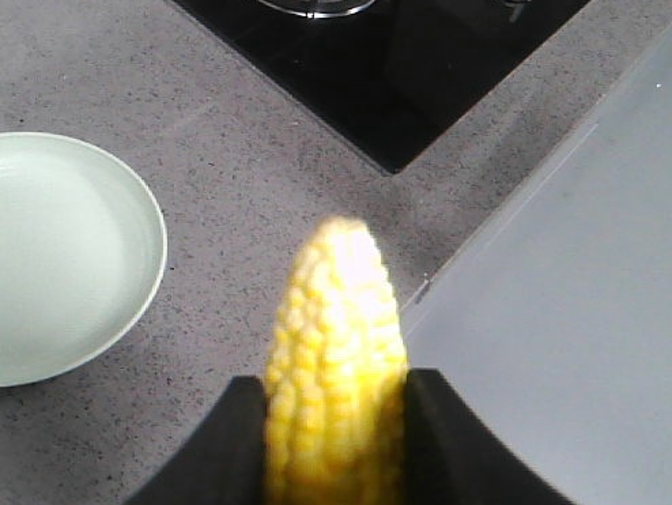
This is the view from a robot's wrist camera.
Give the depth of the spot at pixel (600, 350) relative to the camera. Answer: 1577 millimetres
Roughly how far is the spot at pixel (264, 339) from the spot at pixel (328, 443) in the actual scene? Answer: 372 millimetres
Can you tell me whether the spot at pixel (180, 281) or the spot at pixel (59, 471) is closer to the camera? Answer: The spot at pixel (59, 471)
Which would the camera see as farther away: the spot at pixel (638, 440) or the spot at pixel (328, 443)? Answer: The spot at pixel (638, 440)
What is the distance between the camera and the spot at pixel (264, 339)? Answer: 470 millimetres
